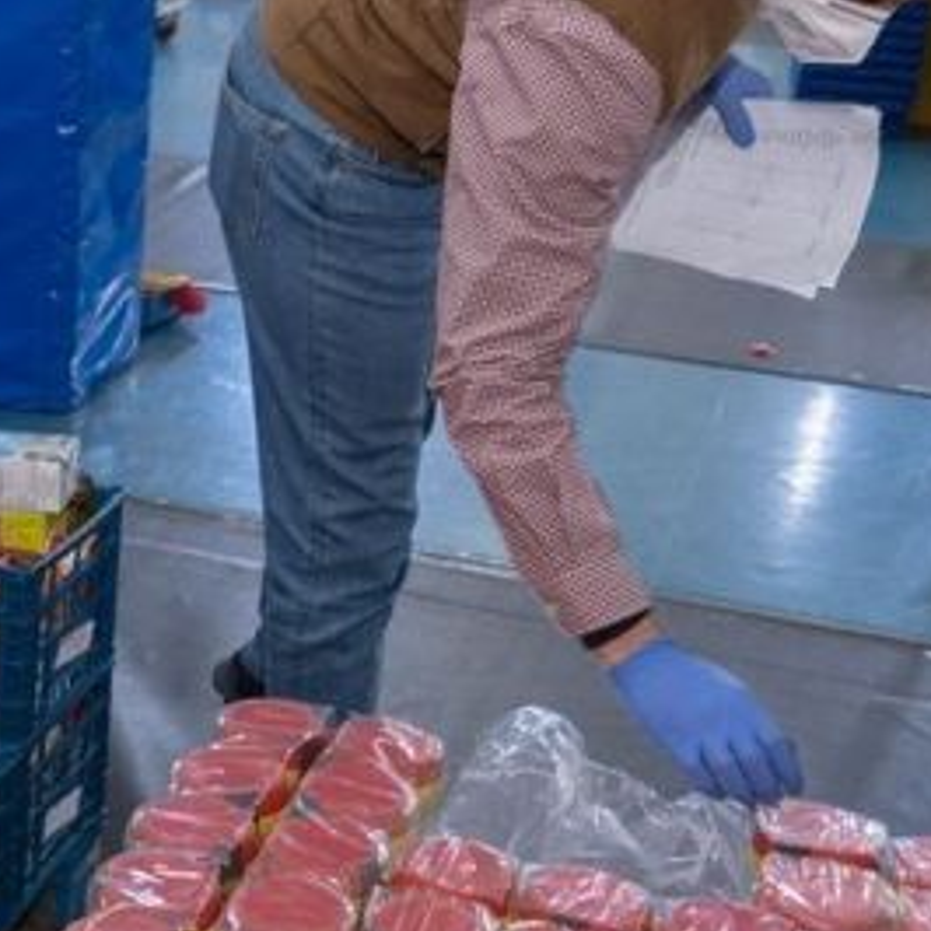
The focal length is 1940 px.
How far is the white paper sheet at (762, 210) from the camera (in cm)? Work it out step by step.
Edge pixels: (630, 197), (873, 197)
Actual size ≈ 27.5 cm
Size in the image = 873 - 630 = 243 px
Distance from the camera = focal length × actual size / size in the image = 1940 × 27.5 / 243 = 219.5 cm
